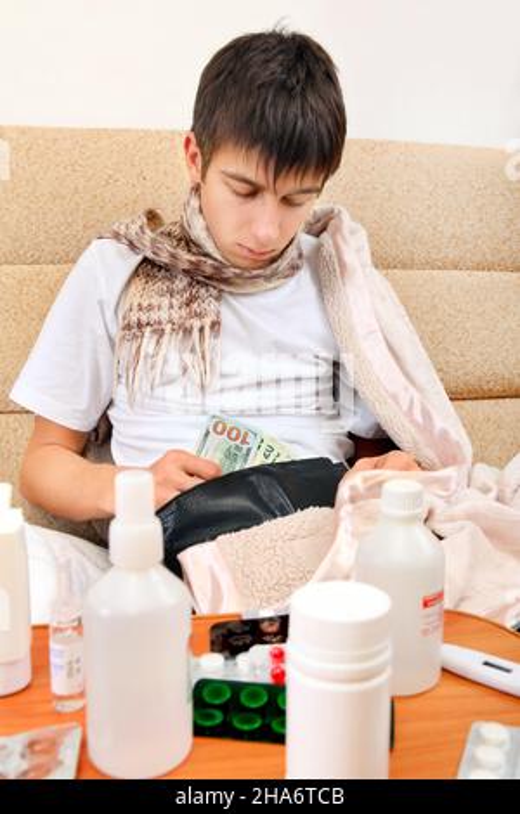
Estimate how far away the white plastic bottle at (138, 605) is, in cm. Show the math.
Edge pixels: (134, 470), (140, 779)
Physical span ≈ 17.9 cm
Span in the image = sqrt((140 - 134)^2 + (779 - 470)^2) = 309 px
Focal length ≈ 800 px
Depth = focal length * physical span / span in the image = 800 * 17.9 / 309 = 46.3 cm
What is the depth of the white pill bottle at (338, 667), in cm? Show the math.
Edge pixels: (338, 581), (338, 779)
Physical span ≈ 10.5 cm
Span in the image = 779 - 581 = 198 px
Depth = focal length * physical span / span in the image = 800 * 10.5 / 198 = 42.4 cm
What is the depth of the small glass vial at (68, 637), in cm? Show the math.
Edge pixels: (64, 564), (68, 711)
Physical span ≈ 10.4 cm
Span in the image = sqrt((68 - 64)^2 + (711 - 564)^2) = 147 px
Depth = focal length * physical span / span in the image = 800 * 10.4 / 147 = 56.6 cm
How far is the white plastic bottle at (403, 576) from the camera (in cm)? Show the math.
Edge pixels: (399, 477), (399, 695)
Physical span ≈ 15.6 cm
Span in the image = 695 - 477 = 218 px
Depth = focal length * physical span / span in the image = 800 * 15.6 / 218 = 57.2 cm
